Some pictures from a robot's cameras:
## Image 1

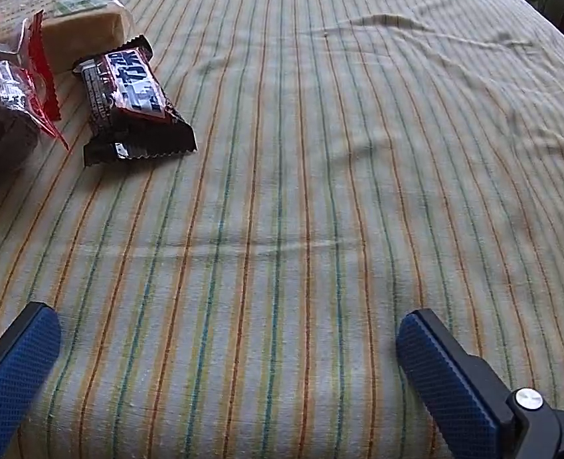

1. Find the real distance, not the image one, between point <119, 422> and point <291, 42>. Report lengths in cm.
About 20.6 cm
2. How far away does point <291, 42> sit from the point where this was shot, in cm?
About 21.7 cm
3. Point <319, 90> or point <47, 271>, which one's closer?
Point <47, 271>
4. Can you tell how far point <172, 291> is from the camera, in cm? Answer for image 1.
About 11.5 cm
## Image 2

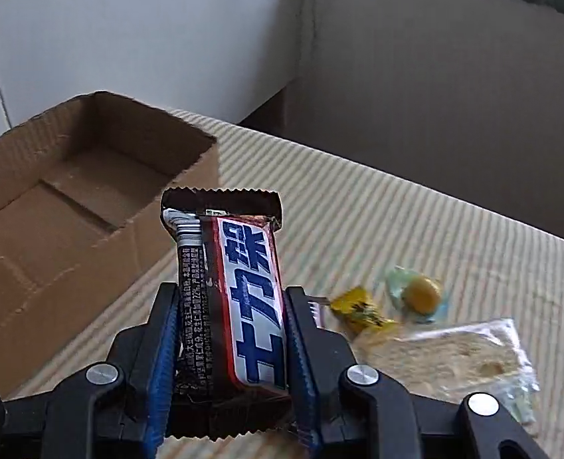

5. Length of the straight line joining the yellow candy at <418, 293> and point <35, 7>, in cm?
About 38.5 cm
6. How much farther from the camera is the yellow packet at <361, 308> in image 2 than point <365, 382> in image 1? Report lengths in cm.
16.4 cm
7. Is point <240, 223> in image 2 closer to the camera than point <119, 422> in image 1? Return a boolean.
False
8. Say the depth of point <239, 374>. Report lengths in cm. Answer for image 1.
About 10.3 cm
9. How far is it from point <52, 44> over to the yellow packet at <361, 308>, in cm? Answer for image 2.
About 34.4 cm
